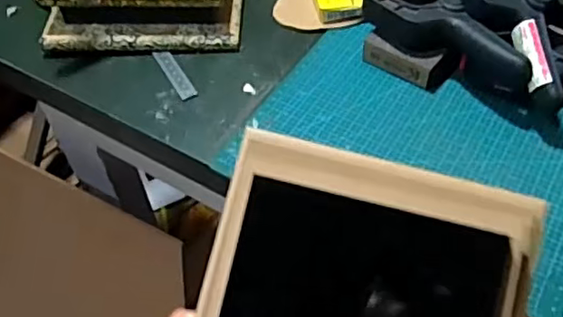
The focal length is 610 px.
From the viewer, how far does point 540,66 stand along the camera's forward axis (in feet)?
1.531

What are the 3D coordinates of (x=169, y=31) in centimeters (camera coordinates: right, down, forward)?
(-10.8, -12.3, 58.3)

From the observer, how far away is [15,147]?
3.807ft

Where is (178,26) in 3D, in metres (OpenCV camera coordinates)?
(-0.099, -0.128, 0.587)

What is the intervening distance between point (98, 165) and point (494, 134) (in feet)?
1.447

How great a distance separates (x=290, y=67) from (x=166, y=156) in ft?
0.462

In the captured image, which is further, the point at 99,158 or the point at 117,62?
the point at 99,158

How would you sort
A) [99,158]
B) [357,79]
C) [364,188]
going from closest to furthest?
[364,188] < [357,79] < [99,158]

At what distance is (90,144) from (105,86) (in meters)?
0.146

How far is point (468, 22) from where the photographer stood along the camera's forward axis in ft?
1.631

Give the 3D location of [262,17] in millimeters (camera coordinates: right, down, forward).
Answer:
(-19, -145, 618)

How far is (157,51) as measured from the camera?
1.921 ft

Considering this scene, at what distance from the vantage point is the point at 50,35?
0.587 metres

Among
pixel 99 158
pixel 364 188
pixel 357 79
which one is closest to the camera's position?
pixel 364 188

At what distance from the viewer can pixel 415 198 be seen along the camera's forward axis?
322mm

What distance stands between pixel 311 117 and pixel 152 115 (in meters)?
0.141

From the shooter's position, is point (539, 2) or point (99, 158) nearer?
point (539, 2)

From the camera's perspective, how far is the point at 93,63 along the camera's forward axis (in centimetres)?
59.0

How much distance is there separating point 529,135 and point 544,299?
0.144 metres

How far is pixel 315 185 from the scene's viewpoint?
32.9cm

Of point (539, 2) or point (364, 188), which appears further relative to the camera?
point (539, 2)

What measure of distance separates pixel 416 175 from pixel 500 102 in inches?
8.67

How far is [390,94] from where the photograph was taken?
535mm
